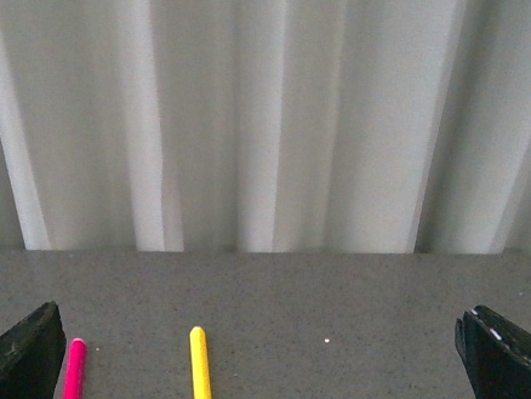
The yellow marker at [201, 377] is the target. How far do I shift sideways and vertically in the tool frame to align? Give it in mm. It's 20mm to the left and 289mm down.
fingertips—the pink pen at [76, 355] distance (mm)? The pink pen at [76, 355] is 415mm away.
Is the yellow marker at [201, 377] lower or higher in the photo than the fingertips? The yellow marker at [201, 377] is lower in the photo.
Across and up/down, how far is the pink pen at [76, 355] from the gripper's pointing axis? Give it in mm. Move the gripper 143mm to the left and 290mm down.
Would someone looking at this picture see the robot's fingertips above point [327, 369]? Yes.
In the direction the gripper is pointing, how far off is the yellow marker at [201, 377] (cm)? Around 23.5cm forward.
